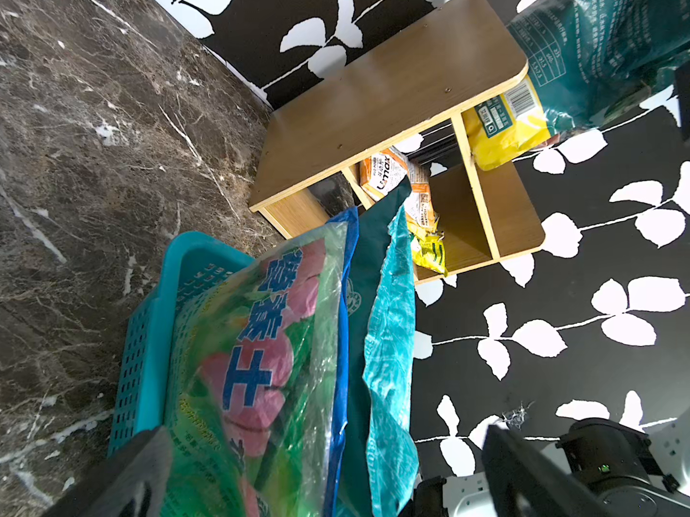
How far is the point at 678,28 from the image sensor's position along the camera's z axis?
0.340 m

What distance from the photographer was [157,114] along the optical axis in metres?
0.392

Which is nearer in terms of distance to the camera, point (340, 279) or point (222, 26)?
point (340, 279)

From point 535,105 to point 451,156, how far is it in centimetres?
60.0

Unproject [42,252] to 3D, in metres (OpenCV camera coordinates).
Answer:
(-0.240, -0.004, 0.245)

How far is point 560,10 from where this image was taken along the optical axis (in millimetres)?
373

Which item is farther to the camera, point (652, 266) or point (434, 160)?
point (434, 160)

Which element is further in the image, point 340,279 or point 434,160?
point 434,160

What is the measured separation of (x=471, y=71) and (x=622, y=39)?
15.3cm

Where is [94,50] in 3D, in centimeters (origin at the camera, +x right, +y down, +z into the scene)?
(-27.0, -21.0, 33.7)

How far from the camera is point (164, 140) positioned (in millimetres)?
390

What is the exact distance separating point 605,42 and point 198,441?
519mm

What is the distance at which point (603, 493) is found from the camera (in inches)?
14.71

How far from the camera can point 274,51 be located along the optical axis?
0.596m

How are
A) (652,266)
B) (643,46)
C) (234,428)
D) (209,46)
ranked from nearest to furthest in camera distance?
(234,428)
(643,46)
(209,46)
(652,266)

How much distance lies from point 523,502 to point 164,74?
20.81 inches

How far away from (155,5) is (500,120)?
486 millimetres

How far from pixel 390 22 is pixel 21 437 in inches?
27.81

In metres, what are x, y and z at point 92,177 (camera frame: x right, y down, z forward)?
(-0.241, -0.072, 0.298)

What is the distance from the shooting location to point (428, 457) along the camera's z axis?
0.891m

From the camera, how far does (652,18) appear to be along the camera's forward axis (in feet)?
1.156

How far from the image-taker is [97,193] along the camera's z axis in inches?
11.69

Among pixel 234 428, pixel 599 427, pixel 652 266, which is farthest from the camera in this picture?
pixel 652 266
